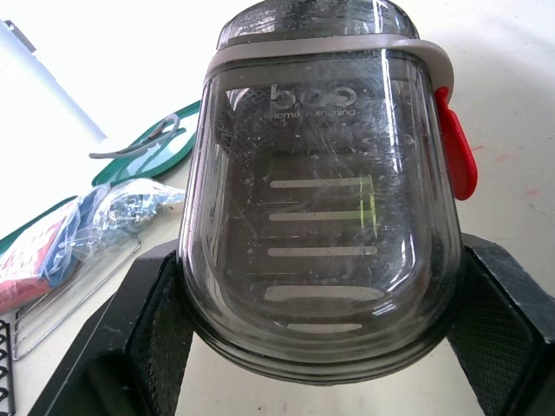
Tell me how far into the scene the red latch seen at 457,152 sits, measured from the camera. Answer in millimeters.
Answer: about 87 mm
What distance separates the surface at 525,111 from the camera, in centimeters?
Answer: about 22.5 cm
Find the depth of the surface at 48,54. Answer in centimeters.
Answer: about 83.0 cm
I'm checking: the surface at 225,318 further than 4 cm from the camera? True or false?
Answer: true
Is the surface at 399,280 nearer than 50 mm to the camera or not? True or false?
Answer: false
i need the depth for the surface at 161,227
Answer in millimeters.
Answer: about 354 mm
